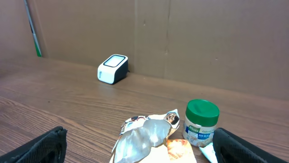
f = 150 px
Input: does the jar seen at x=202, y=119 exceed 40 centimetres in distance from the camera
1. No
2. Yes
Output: 1.
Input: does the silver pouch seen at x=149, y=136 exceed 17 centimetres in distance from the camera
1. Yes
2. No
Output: 1.
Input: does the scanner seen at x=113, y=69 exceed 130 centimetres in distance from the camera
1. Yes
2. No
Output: 2.
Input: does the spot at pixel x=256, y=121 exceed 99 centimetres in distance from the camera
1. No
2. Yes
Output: 1.
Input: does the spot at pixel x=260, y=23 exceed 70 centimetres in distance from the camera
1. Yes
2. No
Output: 2.
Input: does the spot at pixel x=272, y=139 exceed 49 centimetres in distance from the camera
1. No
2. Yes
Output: 1.
